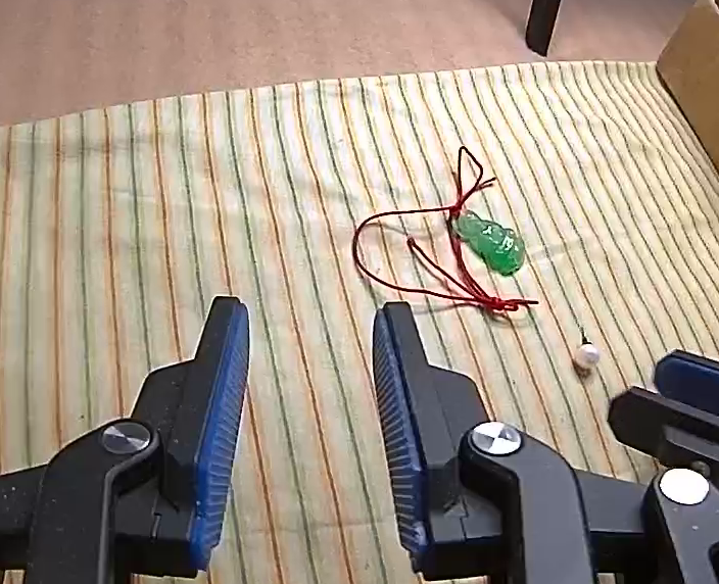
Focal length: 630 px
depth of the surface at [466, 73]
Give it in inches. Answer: ~10.9 inches.
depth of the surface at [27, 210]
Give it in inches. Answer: ~7.4 inches.
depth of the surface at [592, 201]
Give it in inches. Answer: ~10.2 inches.
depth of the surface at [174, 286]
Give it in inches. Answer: ~7.6 inches.
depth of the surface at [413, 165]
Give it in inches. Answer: ~9.5 inches.
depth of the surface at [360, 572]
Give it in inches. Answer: ~6.5 inches.
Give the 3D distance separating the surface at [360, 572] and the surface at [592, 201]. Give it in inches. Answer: ~7.1 inches.
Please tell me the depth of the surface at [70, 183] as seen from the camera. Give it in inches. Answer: ~7.8 inches.
